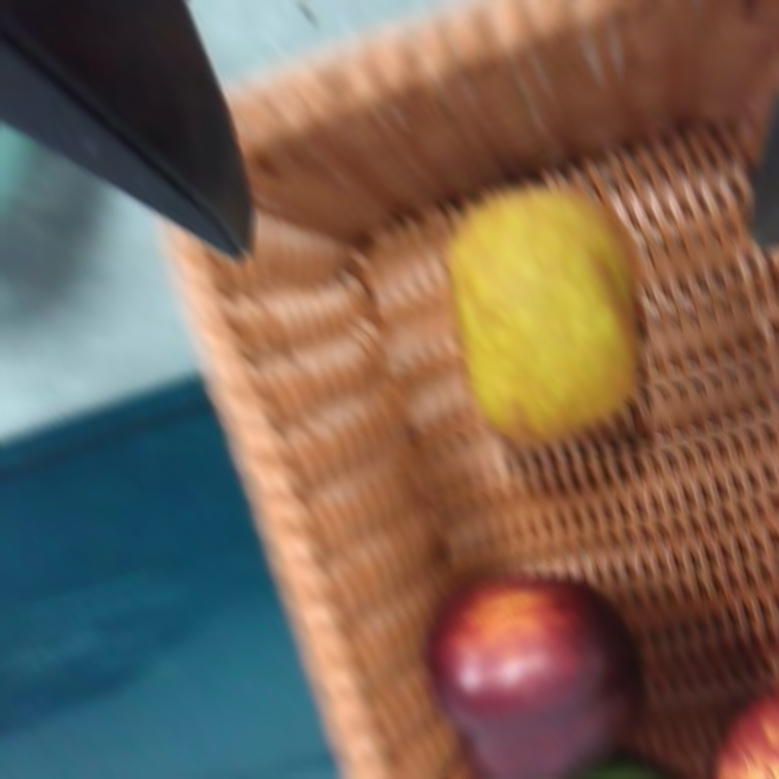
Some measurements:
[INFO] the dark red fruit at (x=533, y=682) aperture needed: 6.1 centimetres
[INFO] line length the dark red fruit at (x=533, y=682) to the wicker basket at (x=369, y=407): 9.9 centimetres
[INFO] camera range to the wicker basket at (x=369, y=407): 26.0 centimetres
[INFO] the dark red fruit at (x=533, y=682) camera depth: 22.6 centimetres
